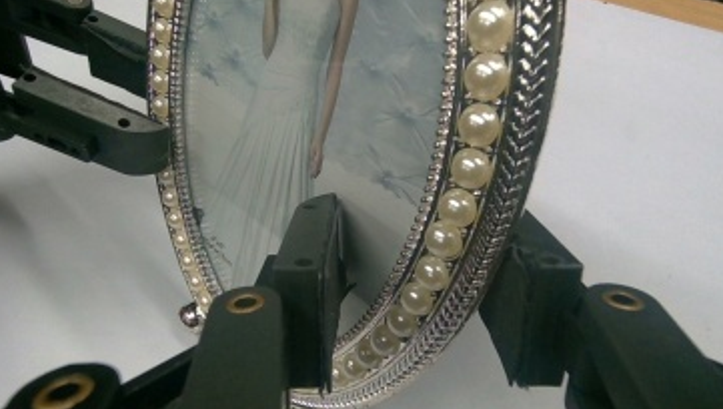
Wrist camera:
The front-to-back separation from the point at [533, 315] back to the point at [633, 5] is 0.276 m.
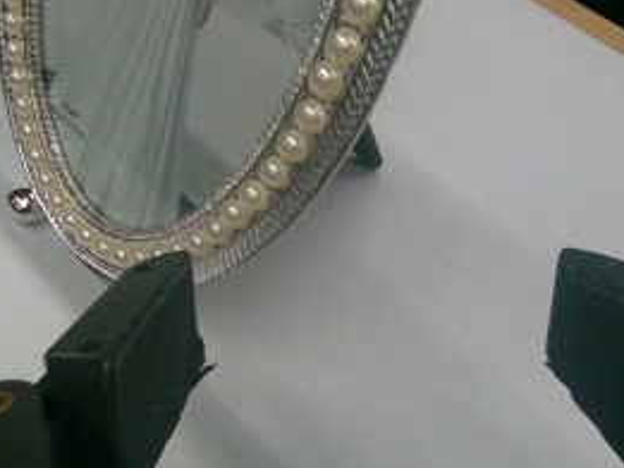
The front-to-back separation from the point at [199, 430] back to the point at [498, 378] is 0.030 m.
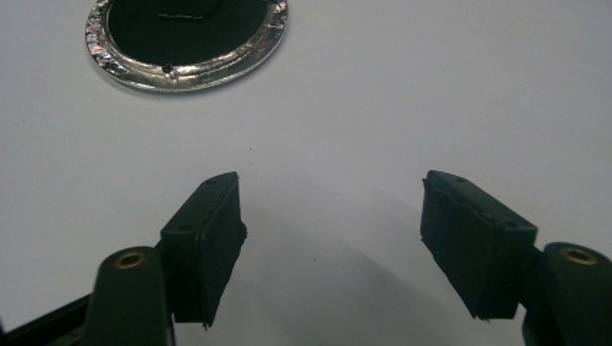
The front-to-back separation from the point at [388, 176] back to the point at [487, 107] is 0.038 m.
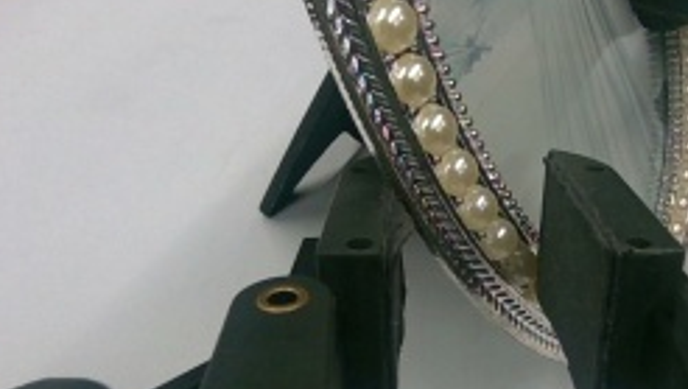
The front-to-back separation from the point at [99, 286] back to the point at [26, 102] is 0.076 m.
